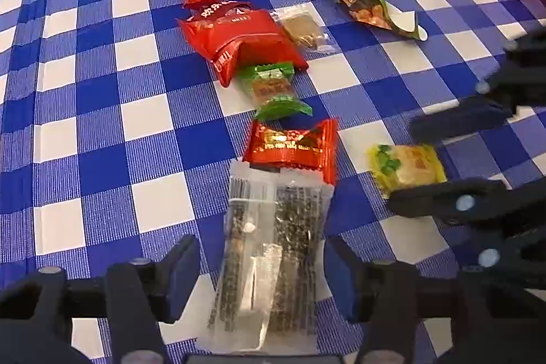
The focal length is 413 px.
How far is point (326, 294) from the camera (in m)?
0.173
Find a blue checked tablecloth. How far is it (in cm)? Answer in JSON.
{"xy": [65, 137], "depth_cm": 21.8}
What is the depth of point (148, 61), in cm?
25.0
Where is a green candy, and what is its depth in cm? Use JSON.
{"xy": [274, 86], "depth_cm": 22.2}
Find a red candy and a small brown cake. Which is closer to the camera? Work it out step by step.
Red candy: at (293, 147), depth ≈ 19.5 cm
Small brown cake: at (302, 27), depth ≈ 25.4 cm
Comparison: 19.5 < 25.4
Closer to the camera: red candy
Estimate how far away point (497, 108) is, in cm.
16.4
